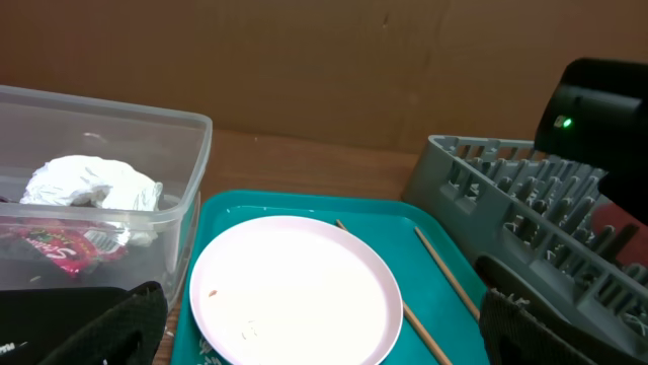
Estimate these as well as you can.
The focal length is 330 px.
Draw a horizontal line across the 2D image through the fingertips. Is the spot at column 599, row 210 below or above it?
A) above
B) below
A) above
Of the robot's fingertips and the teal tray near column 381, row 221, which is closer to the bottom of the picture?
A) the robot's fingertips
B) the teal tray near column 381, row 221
A) the robot's fingertips
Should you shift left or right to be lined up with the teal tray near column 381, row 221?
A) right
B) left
A) right
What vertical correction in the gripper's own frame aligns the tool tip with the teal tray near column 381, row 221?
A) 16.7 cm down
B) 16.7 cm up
A) 16.7 cm down
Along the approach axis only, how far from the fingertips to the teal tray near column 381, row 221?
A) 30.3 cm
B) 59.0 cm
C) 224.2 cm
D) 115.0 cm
A) 30.3 cm
